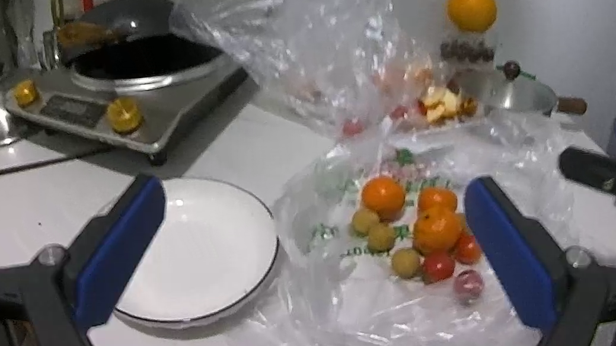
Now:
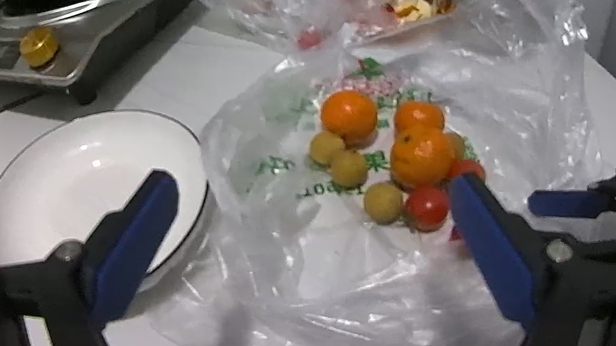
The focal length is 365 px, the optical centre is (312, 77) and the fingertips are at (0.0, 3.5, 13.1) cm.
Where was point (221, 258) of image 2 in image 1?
[288, 295]
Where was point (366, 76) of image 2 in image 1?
[399, 163]
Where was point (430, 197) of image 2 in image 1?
[440, 260]
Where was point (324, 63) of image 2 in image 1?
[365, 150]
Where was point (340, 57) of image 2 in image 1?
[379, 147]
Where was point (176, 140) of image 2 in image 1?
[250, 208]
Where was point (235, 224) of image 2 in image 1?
[300, 273]
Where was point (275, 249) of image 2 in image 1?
[326, 292]
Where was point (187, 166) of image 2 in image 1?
[259, 229]
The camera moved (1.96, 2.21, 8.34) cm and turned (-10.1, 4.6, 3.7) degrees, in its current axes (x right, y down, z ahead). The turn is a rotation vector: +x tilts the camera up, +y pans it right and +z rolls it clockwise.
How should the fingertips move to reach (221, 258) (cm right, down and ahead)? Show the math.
In image 1: (288, 295)
Lens distortion: too large to triangulate
Estimated depth ≈ 16.9 cm
Right of the camera ≈ -4.7 cm
Down from the camera ≈ 9.4 cm
Offset = (right, down, depth) − fingertips = (-4.7, 9.4, 16.9) − (0.0, 3.5, 13.1) = (-4.7, 5.9, 3.8) cm
Between the fingers? no
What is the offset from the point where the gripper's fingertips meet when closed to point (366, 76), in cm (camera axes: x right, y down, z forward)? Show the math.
In image 1: (399, 163)
Lens distortion: too large to triangulate
Estimated depth ≈ 33.2 cm
Right of the camera = (x − centre x) × depth ÷ focal length = (366 − 312) × 33.2 ÷ 365 = 4.9 cm
Down from the camera = (y − centre y) × depth ÷ focal length = (76 − 77) × 33.2 ÷ 365 = -0.1 cm
Offset = (right, down, depth) − fingertips = (4.9, -0.1, 33.2) − (0.0, 3.5, 13.1) = (4.9, -3.6, 20.1) cm
Between the fingers? no
